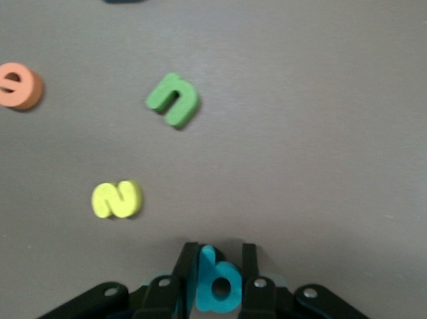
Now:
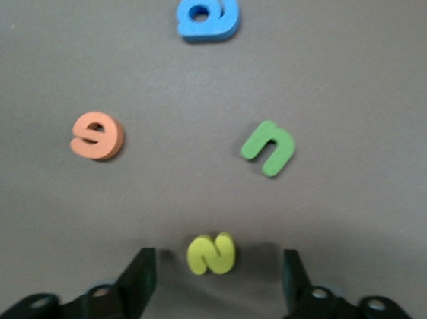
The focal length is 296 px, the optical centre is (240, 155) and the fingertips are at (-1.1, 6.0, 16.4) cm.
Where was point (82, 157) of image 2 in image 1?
out of view
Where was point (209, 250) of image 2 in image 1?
[113, 194]
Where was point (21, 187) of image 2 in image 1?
out of view
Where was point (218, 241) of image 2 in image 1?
[121, 186]
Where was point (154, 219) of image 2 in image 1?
[66, 165]
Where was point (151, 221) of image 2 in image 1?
[63, 168]
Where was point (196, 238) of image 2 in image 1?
[101, 183]
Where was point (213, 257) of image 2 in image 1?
[116, 201]
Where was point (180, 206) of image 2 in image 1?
[90, 154]
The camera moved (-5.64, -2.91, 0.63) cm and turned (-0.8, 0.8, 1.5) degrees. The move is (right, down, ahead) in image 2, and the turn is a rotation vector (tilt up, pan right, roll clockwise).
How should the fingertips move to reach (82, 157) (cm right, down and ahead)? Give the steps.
Same point in image 1: out of view, so can't triangulate
Depth ≈ 16.8 cm
Right of the camera = (x - centre x) · depth / focal length = (82 - 240) · 16.8 / 296 = -9.0 cm
Down from the camera = (y - centre y) · depth / focal length = (157 - 155) · 16.8 / 296 = 0.1 cm
Offset = (right, down, depth) - fingertips = (-9.0, 0.1, 16.8) - (-1.1, 6.0, 16.4) = (-7.9, -5.9, 0.4) cm
Between the fingers? no
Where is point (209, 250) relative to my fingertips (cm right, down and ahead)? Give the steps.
Same point in image 1: (113, 194)
Lens distortion: small
With the camera's turn undone = (113, 194) rotated by (0.8, -0.8, -1.5) degrees = (109, 193)
Parallax in x = 109 - 209 = -100 px
Pixels from centre = 109 - 240 = -131 px
Depth = (focal length · move right - pixels from centre · move ahead) / parallax = (296 · (-5.64) - (-131) · 0.63) / (-100) = (-1669.44 - (-82.53)) / (-100) = -1586.91 / (-100) = 15.9 cm
Right of the camera = (x - centre x) · depth / focal length = (209 - 240) · 15.9 / 296 = -1.7 cm
Down from the camera = (y - centre y) · depth / focal length = (250 - 155) · 15.9 / 296 = 5.1 cm
Offset = (right, down, depth) - fingertips = (-1.7, 5.1, 15.9) - (-1.1, 6.0, 16.4) = (-0.6, -0.9, -0.5) cm
Between the fingers? yes
